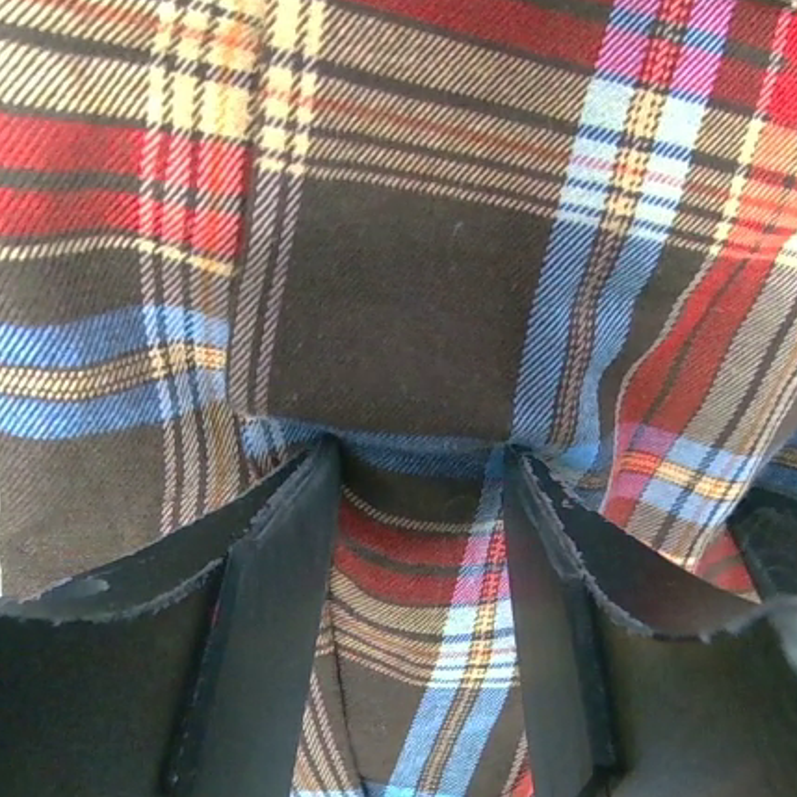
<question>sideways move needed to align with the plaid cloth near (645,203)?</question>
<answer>Just about 3.9 centimeters right.</answer>
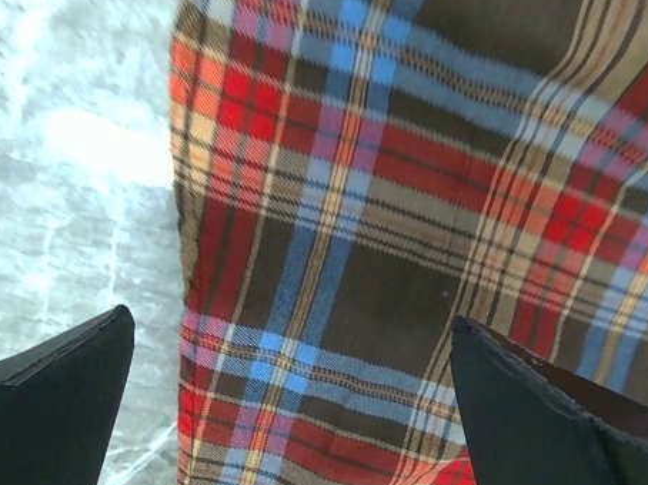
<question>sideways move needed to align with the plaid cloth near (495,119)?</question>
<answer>Just about 6.2 centimeters right.</answer>
